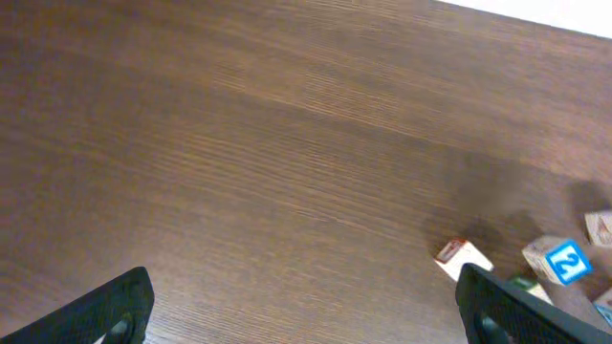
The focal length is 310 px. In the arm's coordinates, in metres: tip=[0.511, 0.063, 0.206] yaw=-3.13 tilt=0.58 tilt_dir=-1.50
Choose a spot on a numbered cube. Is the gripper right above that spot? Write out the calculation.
Numbered cube: pixel (556, 257)
Going straight down, the gripper lands at: (313, 234)
Offset right in the image ≈ 0.212 m
Offset up in the image ≈ -0.015 m
Image right, in the arm's axes = (cos(yaw), sin(yaw)) = (cos(-3.13), sin(-3.13)) = (-1.000, -0.012)
Image up, in the arm's axes = (-sin(yaw), cos(yaw)) = (0.012, -1.000)
Move = offset right * image right + offset up * image up = 0.212 * (-1.000, -0.012) + (-0.015) * (0.012, -1.000) = (-0.212, 0.012) m
Target = tip + move = (0.511, 0.063) + (-0.212, 0.012) = (0.299, 0.075) m
Length of the move = sqrt((-0.212)^2 + 0.012^2) = 0.212 m
Lined up (within 0.02 m)? 0.212 >= 0.02, so no
